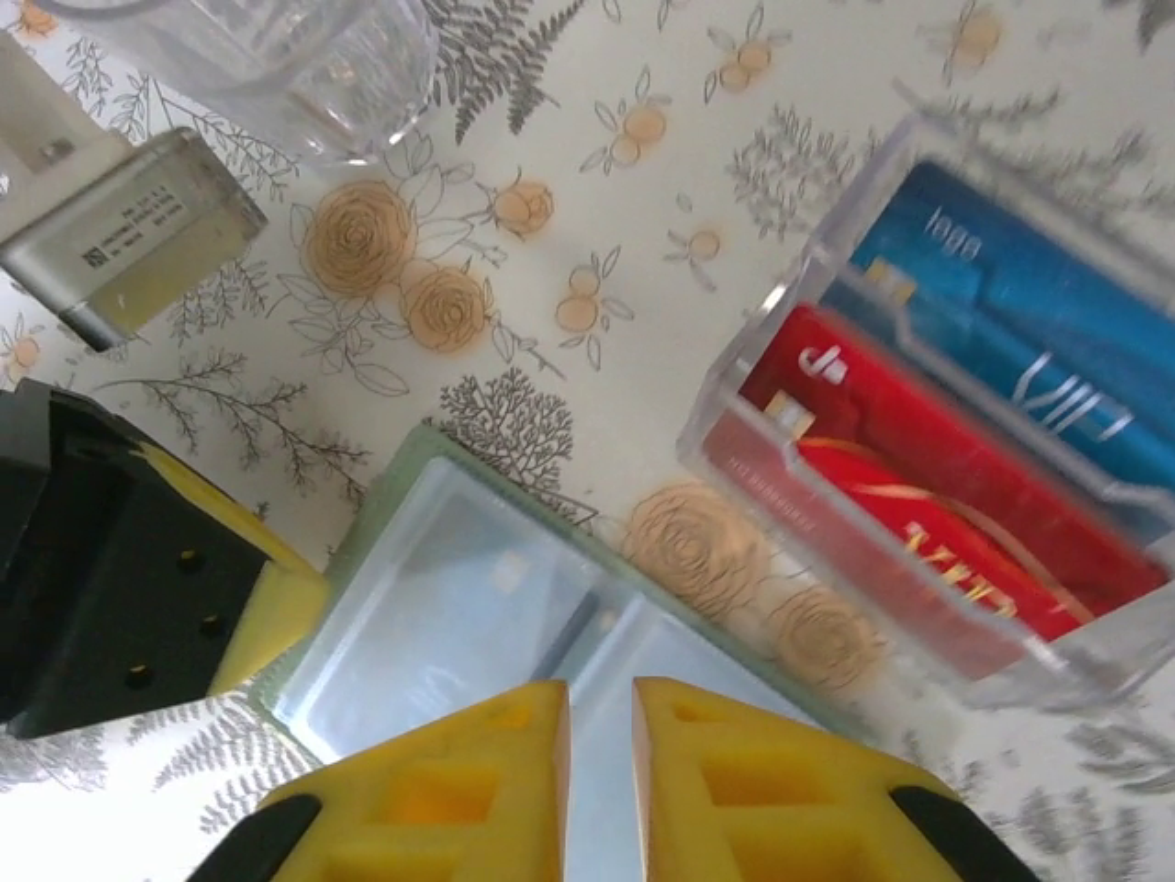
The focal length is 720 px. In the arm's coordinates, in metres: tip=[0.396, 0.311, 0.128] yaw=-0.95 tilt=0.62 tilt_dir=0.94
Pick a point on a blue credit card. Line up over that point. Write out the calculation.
Blue credit card: pixel (1010, 304)
Where the gripper would land: (682, 625)
Offset right in the picture ≈ 0.073 m
Offset up in the picture ≈ 0.067 m
Picture right, in the arm's axes = (cos(yaw), sin(yaw)) = (cos(-0.95), sin(-0.95)) = (0.582, -0.813)
Picture up, in the arm's axes = (-sin(yaw), cos(yaw)) = (0.813, 0.582)
Move = offset right × picture right + offset up × picture up = 0.073 × (0.582, -0.813) + 0.067 × (0.813, 0.582) = (0.097, -0.020) m
New position = tip + move = (0.396, 0.311) + (0.097, -0.020) = (0.493, 0.291) m
Distance to move = √(0.097² + (-0.020)²) = 0.099 m
Lined up before moving (within 0.02 m)? 0.099 ≥ 0.02, so no
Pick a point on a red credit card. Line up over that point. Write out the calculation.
Red credit card: pixel (1018, 519)
Where the gripper would land: (682, 625)
Offset right in the picture ≈ 0.073 m
Offset up in the picture ≈ 0.025 m
Picture right, in the arm's axes = (cos(yaw), sin(yaw)) = (cos(-0.95), sin(-0.95)) = (0.582, -0.813)
Picture up, in the arm's axes = (-sin(yaw), cos(yaw)) = (0.813, 0.582)
Move = offset right × picture right + offset up × picture up = 0.073 × (0.582, -0.813) + 0.025 × (0.813, 0.582) = (0.063, -0.045) m
New position = tip + move = (0.396, 0.311) + (0.063, -0.045) = (0.459, 0.266) m
Distance to move = √(0.063² + (-0.045)²) = 0.077 m
Lined up before moving (within 0.02 m)? 0.077 ≥ 0.02, so no
